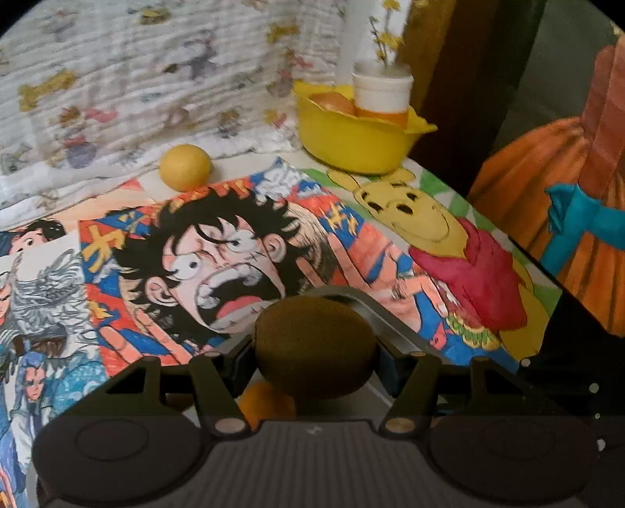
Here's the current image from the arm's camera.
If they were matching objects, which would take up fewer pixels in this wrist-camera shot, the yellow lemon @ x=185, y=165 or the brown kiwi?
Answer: the yellow lemon
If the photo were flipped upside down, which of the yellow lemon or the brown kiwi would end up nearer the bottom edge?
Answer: the yellow lemon
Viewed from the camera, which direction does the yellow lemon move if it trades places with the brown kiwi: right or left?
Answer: right
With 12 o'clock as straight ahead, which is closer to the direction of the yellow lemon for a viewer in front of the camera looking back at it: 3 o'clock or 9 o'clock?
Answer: 3 o'clock
